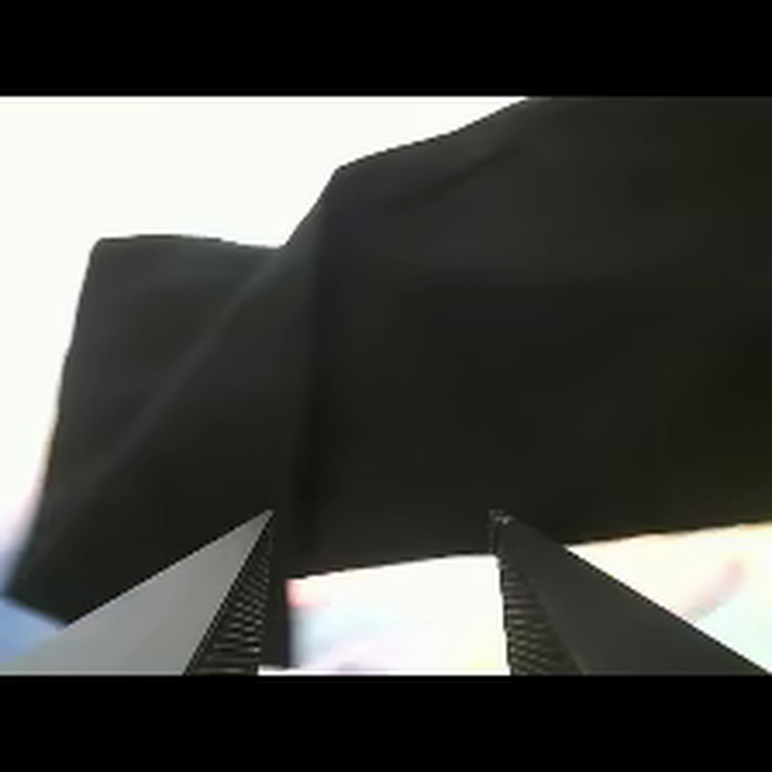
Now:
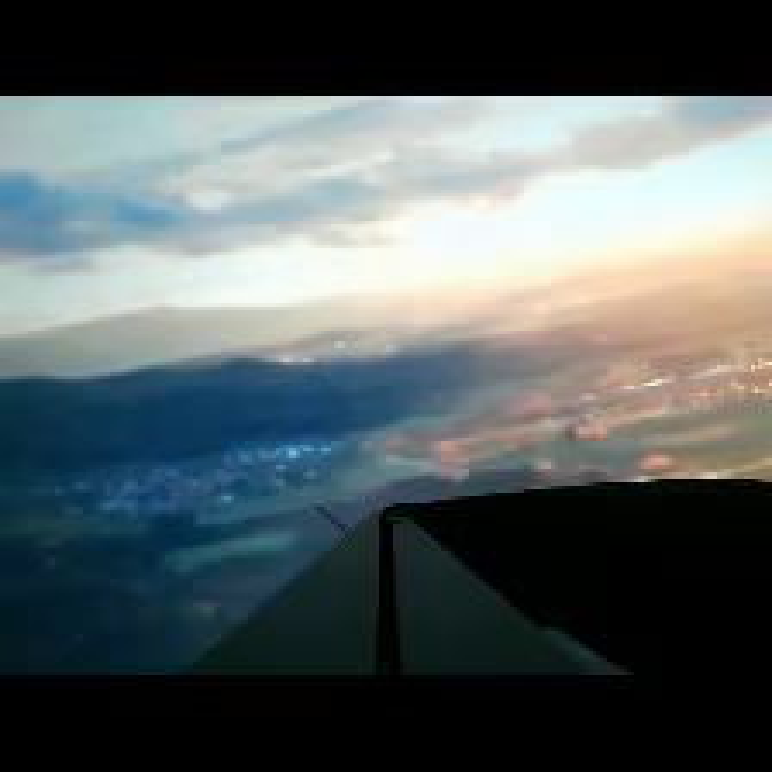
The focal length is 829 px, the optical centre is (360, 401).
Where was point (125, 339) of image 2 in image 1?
out of view
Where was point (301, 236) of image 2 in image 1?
out of view
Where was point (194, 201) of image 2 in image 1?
out of view
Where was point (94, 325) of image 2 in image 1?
out of view
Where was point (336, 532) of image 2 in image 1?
out of view
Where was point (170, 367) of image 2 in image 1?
out of view
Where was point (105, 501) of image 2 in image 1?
out of view
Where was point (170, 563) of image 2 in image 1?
out of view
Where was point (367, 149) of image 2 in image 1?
out of view
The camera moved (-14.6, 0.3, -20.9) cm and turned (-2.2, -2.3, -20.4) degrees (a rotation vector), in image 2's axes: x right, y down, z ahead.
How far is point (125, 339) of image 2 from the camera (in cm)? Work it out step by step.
Match in image 1: out of view, so can't triangulate
Estimated depth ≈ 59.5 cm
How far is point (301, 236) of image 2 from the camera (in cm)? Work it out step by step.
Match in image 1: out of view, so can't triangulate
Estimated depth ≈ 59.7 cm
